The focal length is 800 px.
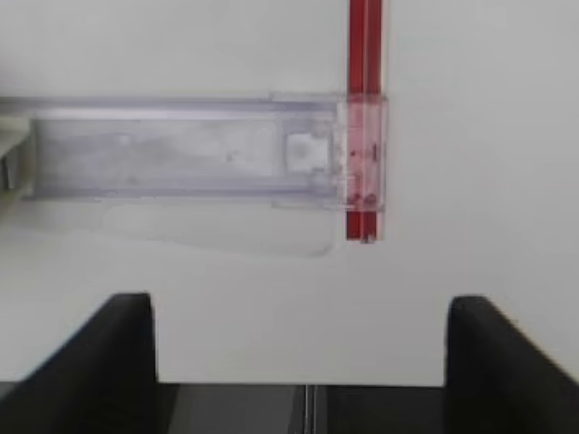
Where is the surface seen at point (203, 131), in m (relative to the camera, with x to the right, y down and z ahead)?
(-0.028, -0.027, 0.255)

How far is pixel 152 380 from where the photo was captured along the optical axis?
0.119 metres

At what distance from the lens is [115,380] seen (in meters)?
0.100

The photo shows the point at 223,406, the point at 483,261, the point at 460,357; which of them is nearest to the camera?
the point at 460,357

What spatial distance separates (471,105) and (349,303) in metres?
0.080

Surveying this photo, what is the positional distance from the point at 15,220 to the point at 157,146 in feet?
0.182

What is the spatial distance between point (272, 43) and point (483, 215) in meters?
0.089

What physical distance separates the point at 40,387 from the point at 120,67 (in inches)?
6.70

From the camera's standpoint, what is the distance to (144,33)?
24.3 centimetres

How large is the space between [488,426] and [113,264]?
0.640 ft

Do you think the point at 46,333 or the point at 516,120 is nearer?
the point at 516,120

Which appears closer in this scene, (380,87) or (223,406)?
(380,87)

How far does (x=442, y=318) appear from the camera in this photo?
27.9cm

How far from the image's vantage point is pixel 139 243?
0.890 feet

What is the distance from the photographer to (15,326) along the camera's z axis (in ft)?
0.936

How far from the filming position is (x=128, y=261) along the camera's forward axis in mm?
274

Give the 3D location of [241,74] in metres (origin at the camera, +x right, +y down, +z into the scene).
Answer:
(-0.015, -0.044, 0.247)

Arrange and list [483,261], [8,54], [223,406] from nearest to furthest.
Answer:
[8,54] → [483,261] → [223,406]

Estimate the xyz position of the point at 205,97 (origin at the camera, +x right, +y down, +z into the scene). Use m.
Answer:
(-0.027, -0.038, 0.250)

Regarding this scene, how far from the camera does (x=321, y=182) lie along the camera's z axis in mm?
260

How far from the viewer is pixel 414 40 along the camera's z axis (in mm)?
241

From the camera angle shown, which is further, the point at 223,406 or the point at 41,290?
the point at 223,406

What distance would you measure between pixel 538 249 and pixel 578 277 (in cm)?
1.7
